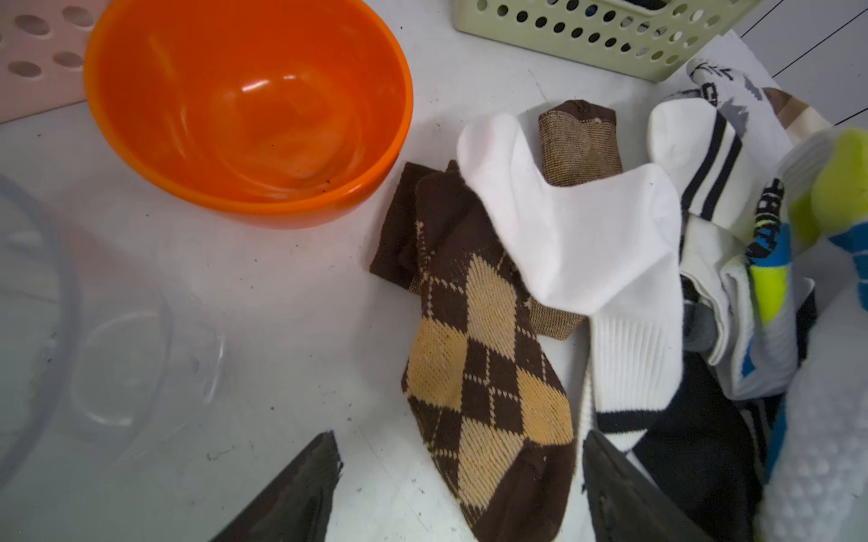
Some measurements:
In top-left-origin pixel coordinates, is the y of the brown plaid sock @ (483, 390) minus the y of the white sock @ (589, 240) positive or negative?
positive

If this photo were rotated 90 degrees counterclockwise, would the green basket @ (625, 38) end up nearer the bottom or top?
top

